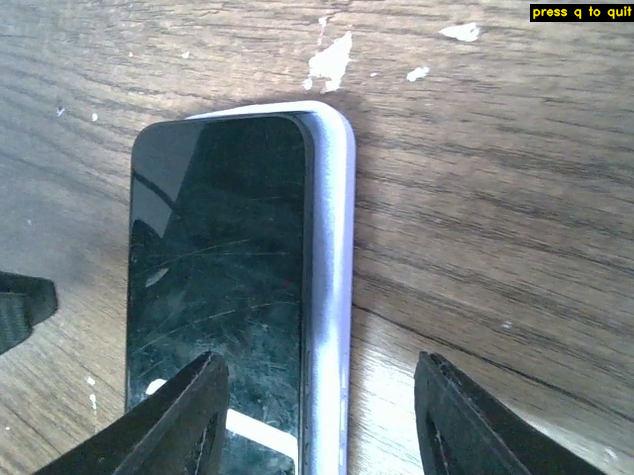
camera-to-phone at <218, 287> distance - 13 cm
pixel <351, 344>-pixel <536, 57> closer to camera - pixel <536, 57>
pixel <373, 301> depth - 13 cm
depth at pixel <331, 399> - 12 cm
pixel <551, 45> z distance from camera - 11 cm
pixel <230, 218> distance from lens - 13 cm
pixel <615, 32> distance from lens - 10 cm
